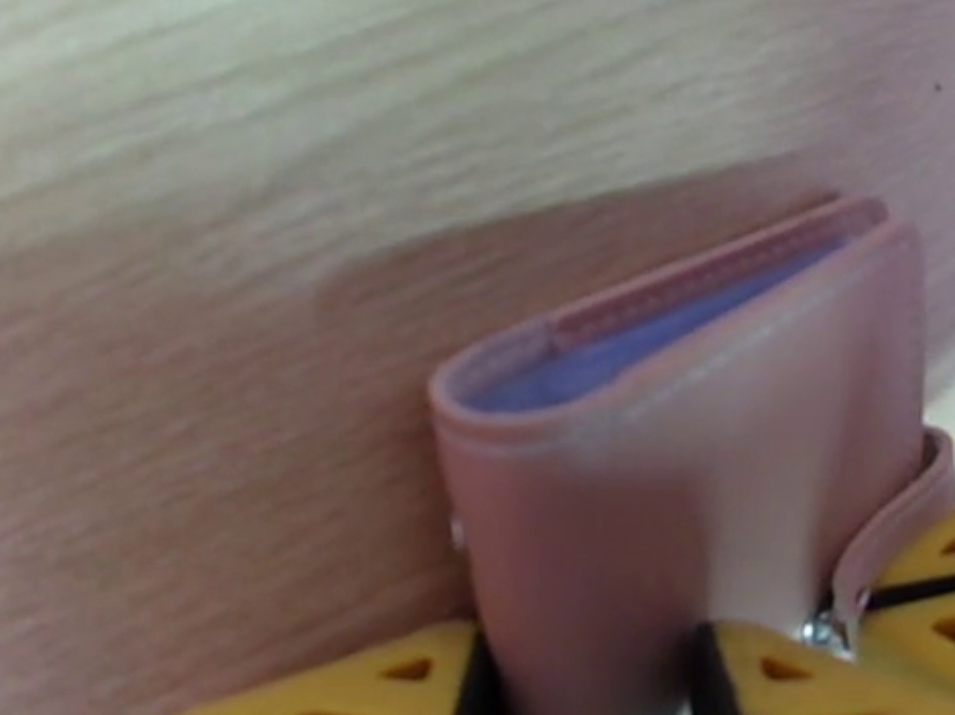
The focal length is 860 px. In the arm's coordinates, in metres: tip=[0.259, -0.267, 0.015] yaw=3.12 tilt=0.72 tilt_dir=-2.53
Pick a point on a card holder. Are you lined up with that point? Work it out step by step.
Card holder: at (677, 456)
Going straight down, the gripper lands at: (601, 653)
Error right in the image ≈ 0.002 m
Error up in the image ≈ 0.027 m
Image right, in the arm's axes = (cos(yaw), sin(yaw)) = (cos(3.12), sin(3.12)) = (-1.000, 0.022)
Image up, in the arm's axes = (-sin(yaw), cos(yaw)) = (-0.022, -1.000)
Move = error right × image right + error up × image up = 0.002 × (-1.000, 0.022) + 0.027 × (-0.022, -1.000) = (-0.003, -0.027) m
Goal = tip + move = (0.259, -0.267) + (-0.003, -0.027) = (0.256, -0.294) m
Distance to move = √((-0.003)² + (-0.027)²) = 0.027 m
Lined up (within 0.02 m)? 0.027 ≥ 0.02, so no
